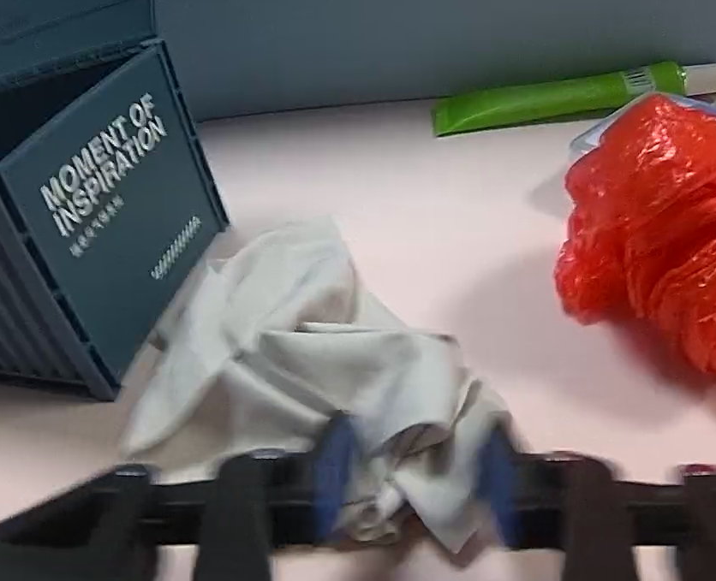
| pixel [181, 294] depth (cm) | 26.2 |
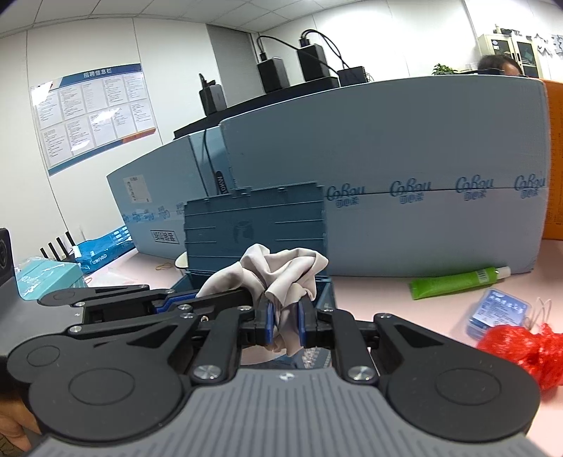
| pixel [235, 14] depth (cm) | 259.0 |
